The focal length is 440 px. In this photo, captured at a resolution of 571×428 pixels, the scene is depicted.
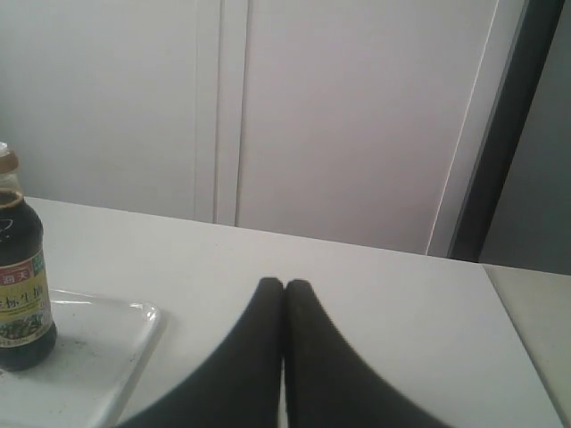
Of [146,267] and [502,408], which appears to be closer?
[502,408]

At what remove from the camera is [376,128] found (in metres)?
1.047

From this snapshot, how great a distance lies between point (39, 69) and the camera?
115.1 cm

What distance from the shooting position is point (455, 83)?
0.975 meters

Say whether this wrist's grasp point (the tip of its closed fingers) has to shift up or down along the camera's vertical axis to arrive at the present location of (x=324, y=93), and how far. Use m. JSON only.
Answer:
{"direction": "up", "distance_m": 0.271}

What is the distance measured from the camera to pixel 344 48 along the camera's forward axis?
3.230 feet

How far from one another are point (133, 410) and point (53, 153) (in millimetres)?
1015

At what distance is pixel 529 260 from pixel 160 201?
96.1 cm

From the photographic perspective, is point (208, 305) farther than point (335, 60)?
No

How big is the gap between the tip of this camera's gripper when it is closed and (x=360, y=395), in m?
0.054

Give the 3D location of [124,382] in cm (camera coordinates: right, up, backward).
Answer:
(-16.3, -19.2, -45.3)

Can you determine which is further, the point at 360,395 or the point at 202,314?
the point at 202,314

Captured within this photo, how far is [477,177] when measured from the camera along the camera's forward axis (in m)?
1.031

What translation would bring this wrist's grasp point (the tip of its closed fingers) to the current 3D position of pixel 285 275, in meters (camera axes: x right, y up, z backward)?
(0.001, -0.087, -0.534)

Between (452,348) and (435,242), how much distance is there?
2.109 feet

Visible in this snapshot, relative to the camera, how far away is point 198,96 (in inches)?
43.05

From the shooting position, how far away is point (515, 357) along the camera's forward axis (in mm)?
550

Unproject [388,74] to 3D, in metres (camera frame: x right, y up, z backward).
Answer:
(0.234, 0.271, -0.991)

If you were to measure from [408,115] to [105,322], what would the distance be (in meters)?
0.777

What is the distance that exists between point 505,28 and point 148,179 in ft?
3.081

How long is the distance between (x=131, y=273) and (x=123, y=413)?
23.0 cm

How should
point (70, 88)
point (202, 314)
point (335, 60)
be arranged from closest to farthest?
1. point (202, 314)
2. point (335, 60)
3. point (70, 88)

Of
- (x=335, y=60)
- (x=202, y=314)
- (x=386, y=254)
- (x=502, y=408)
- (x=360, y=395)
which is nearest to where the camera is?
(x=360, y=395)

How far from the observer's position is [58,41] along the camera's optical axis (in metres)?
1.112

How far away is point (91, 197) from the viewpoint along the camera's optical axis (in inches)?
50.88

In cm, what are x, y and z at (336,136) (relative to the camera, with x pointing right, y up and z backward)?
(12.8, 14.2, -107.2)

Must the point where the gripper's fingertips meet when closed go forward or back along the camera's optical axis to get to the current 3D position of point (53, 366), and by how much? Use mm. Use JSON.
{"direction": "forward", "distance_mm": 348}
